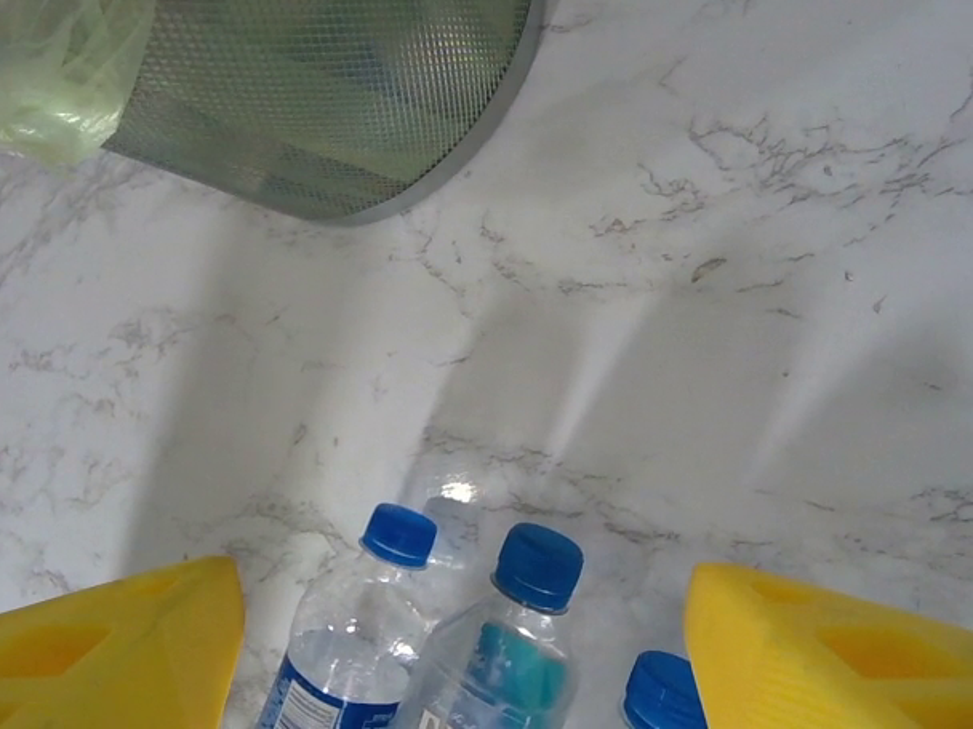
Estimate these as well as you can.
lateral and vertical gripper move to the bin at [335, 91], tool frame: Left 50 mm; up 62 mm
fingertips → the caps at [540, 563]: 144 mm
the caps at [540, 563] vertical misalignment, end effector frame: Down 94 mm
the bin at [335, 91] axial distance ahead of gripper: 186 mm
